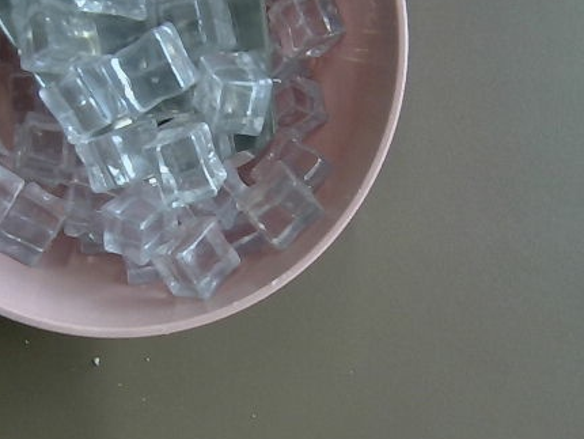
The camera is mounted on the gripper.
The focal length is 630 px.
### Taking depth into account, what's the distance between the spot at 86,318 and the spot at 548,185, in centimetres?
24.1 centimetres.

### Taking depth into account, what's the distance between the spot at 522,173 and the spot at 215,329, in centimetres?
17.6 centimetres.

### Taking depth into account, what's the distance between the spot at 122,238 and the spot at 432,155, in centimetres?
16.8 centimetres.

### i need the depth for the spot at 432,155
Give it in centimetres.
32.6 centimetres.

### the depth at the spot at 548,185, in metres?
0.336 metres.

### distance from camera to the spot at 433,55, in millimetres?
325 millimetres.

